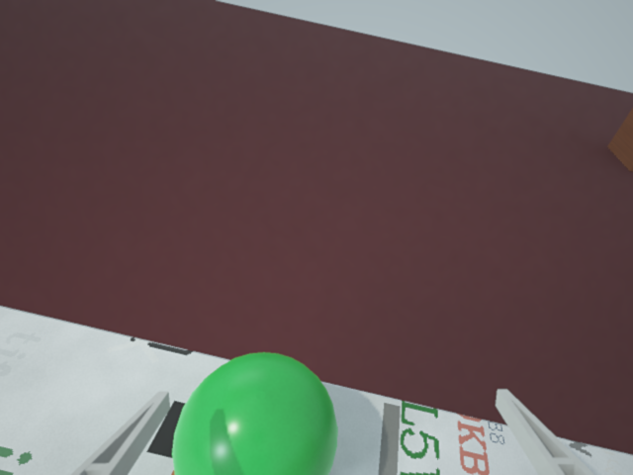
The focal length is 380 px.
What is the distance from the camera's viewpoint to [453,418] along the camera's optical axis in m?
0.210

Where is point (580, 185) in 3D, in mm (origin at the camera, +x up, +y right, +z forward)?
(268, 1363, 1834)

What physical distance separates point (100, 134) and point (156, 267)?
0.857 metres

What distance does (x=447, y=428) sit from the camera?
20.5cm

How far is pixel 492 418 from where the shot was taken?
84.6 cm

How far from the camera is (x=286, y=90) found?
2.314 meters

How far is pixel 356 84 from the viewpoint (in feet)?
8.493

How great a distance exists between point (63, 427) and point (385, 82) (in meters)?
2.873

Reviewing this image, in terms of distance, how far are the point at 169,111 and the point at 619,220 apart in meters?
2.168

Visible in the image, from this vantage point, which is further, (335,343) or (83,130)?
(83,130)

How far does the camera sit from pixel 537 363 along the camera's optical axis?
0.973m

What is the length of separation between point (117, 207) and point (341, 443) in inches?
50.63

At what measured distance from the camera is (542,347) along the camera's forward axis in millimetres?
1015

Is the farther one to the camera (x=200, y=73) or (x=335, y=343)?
(x=200, y=73)

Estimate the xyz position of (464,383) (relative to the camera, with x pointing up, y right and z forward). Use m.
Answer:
(-0.362, 0.370, 0.908)

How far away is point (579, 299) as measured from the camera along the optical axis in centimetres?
118.3
